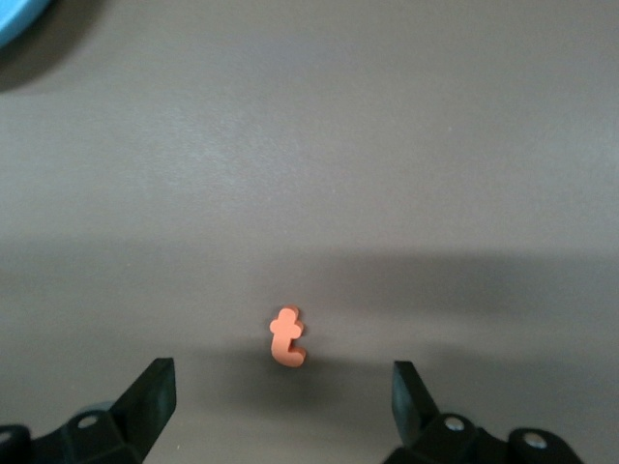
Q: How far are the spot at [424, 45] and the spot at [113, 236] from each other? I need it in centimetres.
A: 20 centimetres
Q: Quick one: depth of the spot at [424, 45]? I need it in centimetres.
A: 19 centimetres
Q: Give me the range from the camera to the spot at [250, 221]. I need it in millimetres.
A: 201 millimetres
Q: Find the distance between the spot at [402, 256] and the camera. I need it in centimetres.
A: 19 centimetres
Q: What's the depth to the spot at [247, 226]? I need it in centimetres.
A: 20 centimetres
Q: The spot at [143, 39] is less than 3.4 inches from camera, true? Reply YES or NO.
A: NO
